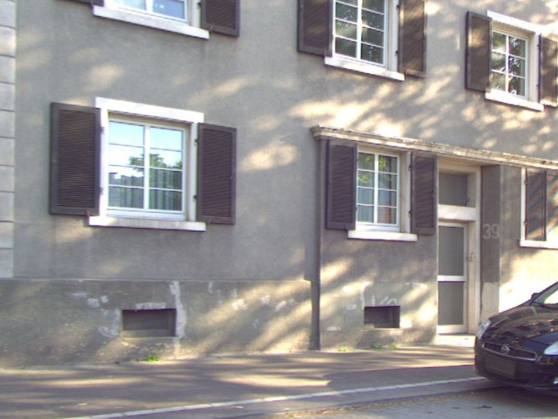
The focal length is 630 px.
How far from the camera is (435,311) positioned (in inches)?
491

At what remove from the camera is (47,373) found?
772 cm

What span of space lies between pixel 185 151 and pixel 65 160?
1.76m

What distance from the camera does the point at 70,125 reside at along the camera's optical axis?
8.91m

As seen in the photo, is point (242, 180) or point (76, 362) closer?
point (76, 362)

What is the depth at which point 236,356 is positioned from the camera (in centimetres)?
903

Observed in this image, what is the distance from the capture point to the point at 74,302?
872cm

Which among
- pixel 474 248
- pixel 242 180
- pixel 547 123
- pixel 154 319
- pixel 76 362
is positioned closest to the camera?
pixel 76 362

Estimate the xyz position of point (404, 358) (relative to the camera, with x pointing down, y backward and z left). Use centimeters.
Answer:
(211, -914, -186)

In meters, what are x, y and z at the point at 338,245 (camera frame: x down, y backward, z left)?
(0.59, -10.72, -1.02)

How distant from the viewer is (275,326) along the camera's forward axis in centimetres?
1008

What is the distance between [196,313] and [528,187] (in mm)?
7540

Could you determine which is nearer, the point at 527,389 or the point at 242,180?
the point at 527,389

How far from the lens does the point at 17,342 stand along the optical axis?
8342 mm

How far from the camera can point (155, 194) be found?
994cm

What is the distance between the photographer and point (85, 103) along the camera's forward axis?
8.97 m

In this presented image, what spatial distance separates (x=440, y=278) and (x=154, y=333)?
5992 millimetres

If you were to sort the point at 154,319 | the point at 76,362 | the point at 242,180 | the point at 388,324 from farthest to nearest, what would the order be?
the point at 388,324 → the point at 242,180 → the point at 154,319 → the point at 76,362

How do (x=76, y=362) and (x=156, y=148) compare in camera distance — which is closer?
(x=76, y=362)

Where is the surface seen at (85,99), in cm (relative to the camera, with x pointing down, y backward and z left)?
(-145, -909, 267)

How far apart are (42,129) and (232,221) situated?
9.72ft

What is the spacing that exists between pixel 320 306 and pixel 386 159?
3.24 meters

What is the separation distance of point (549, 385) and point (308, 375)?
113 inches
